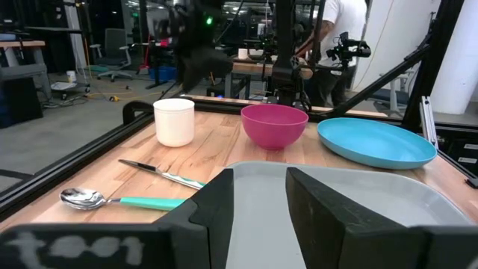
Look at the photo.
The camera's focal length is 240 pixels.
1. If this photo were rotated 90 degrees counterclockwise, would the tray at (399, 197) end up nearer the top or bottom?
top
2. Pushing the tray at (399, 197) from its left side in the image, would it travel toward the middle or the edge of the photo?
the edge
